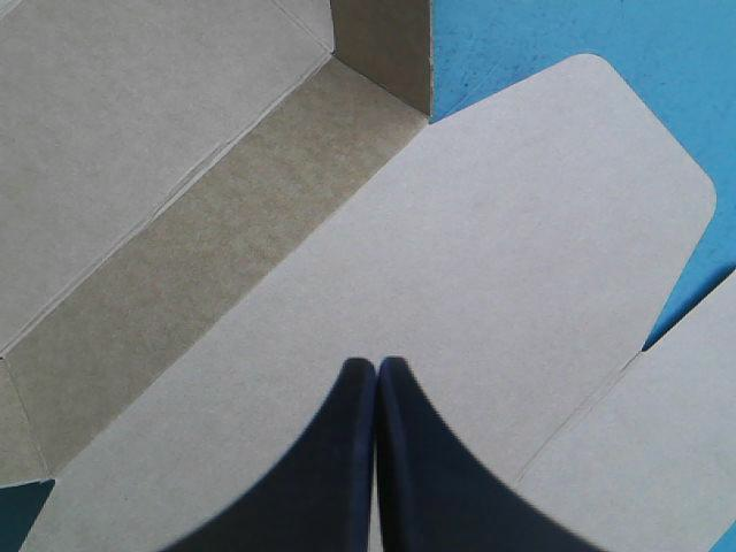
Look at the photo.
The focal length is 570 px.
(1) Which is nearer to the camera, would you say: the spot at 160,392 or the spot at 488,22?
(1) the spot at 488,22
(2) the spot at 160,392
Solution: 2
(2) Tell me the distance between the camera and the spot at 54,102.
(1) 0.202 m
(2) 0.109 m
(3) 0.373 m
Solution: 3
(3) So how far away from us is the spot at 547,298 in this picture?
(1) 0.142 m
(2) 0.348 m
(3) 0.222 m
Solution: 2
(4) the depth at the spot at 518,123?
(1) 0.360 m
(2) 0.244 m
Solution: 1
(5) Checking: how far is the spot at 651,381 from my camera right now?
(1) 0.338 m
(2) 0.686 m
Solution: 1
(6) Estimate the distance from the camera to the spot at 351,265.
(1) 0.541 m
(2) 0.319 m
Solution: 2
